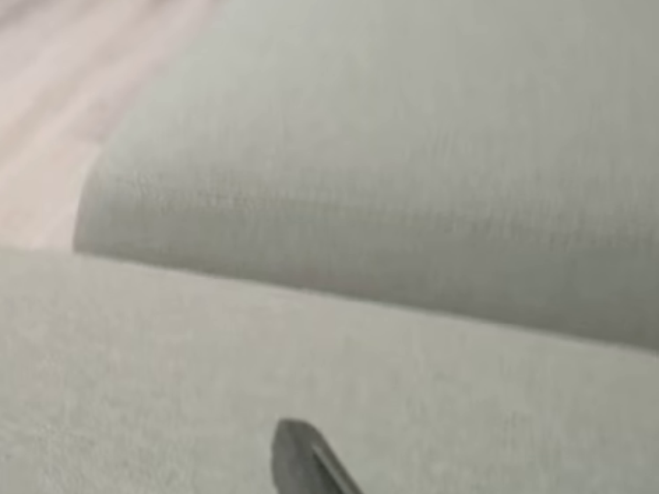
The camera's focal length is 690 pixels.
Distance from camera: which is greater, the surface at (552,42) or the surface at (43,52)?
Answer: surface at (43,52)
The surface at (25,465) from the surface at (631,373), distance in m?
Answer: 0.230
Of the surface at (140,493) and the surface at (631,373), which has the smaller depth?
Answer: surface at (140,493)
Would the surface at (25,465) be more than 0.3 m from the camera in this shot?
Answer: no
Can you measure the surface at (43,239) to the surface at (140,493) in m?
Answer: 0.874
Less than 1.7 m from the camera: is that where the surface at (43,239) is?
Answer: yes
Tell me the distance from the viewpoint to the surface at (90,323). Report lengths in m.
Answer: 0.302
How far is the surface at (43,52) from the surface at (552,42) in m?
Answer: 1.395
